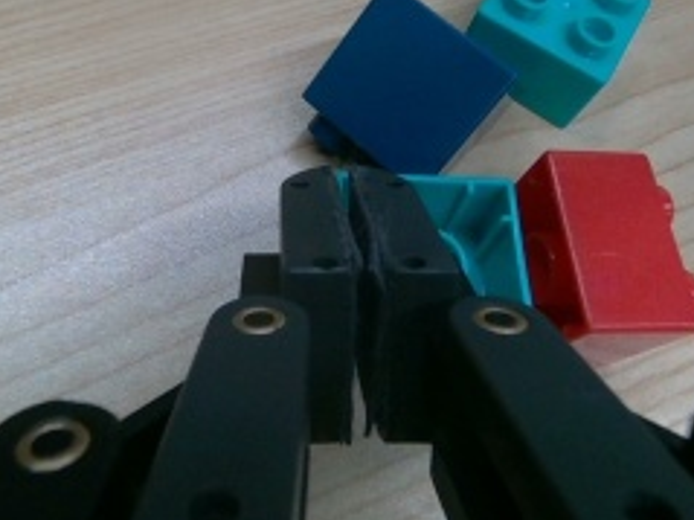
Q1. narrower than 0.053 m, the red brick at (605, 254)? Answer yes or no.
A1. yes

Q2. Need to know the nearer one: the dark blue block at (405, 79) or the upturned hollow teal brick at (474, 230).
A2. the upturned hollow teal brick

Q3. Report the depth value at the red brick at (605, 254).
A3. 0.100 m

